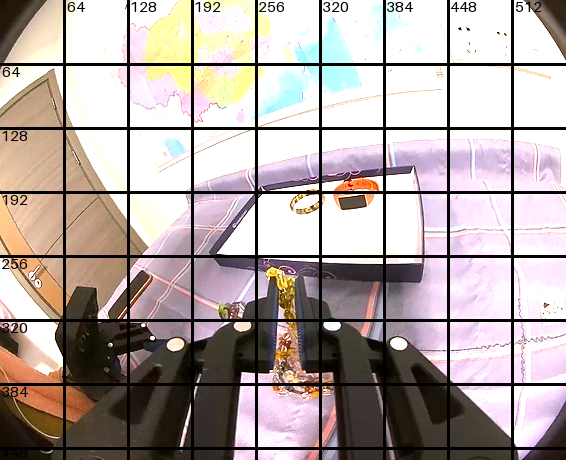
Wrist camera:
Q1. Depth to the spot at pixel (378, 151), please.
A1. Approximately 36.1cm

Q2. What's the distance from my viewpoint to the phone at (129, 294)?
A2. Approximately 38.4cm

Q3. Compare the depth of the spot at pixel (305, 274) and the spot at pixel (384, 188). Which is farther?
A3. The spot at pixel (384, 188)

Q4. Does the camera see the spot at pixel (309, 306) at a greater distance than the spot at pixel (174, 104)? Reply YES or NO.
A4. NO

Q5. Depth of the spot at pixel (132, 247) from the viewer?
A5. Approximately 128.7cm

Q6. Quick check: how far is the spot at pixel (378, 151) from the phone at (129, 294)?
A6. Approximately 60.1cm

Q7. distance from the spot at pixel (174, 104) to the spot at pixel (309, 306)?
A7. Approximately 65.4cm

